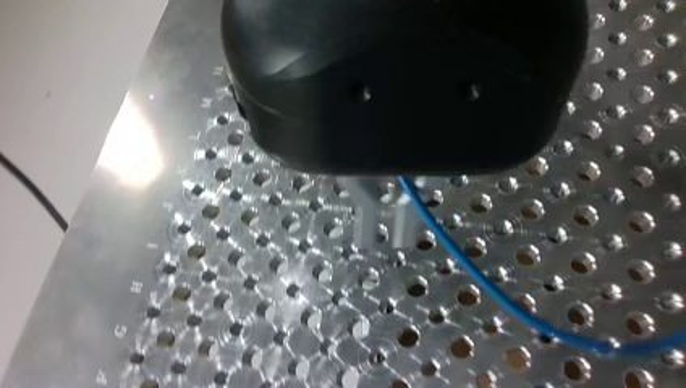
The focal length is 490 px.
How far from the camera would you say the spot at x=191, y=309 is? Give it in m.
The camera is 0.22 m from the spot at x=191, y=309.
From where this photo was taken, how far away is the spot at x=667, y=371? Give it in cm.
17 cm from the camera.
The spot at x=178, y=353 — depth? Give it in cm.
21 cm, roughly.
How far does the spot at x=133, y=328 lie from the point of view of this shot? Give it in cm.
Approximately 22 cm.
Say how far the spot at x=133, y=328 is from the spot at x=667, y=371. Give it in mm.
Approximately 211 mm.
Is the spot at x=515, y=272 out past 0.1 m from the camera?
yep
